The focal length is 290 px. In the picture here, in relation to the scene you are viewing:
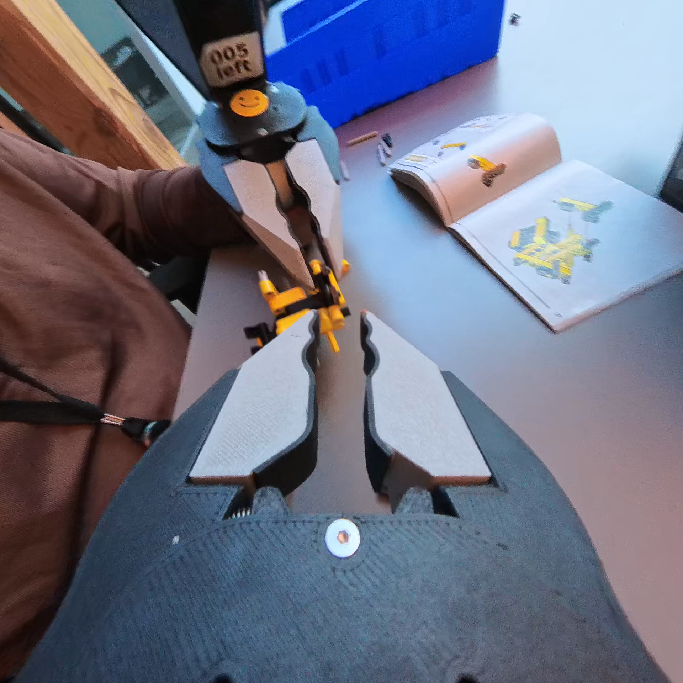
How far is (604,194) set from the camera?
197 millimetres

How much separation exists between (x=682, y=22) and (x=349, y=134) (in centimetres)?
32.1

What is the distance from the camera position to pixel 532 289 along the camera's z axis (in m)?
0.18

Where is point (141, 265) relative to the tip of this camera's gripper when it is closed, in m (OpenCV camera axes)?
(-0.299, -0.100, 0.276)

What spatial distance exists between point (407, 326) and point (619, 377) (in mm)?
116

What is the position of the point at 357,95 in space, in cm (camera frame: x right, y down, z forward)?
(2.1, -32.2, 37.4)

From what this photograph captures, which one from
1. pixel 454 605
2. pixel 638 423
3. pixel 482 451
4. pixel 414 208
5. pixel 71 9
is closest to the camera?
pixel 454 605

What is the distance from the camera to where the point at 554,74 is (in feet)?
0.94

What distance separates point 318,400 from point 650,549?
6.77 inches

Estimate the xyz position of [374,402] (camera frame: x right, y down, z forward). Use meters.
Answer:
(0.010, 0.018, 0.083)

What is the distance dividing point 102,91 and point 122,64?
4.00 metres

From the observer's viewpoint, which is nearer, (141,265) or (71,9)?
(141,265)

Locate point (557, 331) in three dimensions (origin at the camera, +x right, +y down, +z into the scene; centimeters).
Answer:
(12.7, -0.6, 16.8)

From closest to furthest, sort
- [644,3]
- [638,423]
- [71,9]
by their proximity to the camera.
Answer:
[638,423] → [644,3] → [71,9]

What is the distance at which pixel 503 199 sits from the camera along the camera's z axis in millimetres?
227

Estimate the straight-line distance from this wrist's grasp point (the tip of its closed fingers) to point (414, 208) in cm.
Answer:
17.1

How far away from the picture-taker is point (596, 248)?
7.15 inches

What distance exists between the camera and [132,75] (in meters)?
3.34

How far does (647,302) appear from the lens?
0.520 feet

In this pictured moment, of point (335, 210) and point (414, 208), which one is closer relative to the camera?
point (335, 210)

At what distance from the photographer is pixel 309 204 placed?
18.1cm

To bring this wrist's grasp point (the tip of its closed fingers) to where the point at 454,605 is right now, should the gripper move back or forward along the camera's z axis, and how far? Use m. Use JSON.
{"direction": "back", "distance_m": 0.110}

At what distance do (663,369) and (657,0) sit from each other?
16.06 inches

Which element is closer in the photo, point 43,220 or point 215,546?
point 215,546

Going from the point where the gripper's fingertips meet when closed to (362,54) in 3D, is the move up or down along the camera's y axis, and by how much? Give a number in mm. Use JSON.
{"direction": "up", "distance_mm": 324}

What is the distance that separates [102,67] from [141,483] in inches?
47.30

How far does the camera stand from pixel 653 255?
168 millimetres
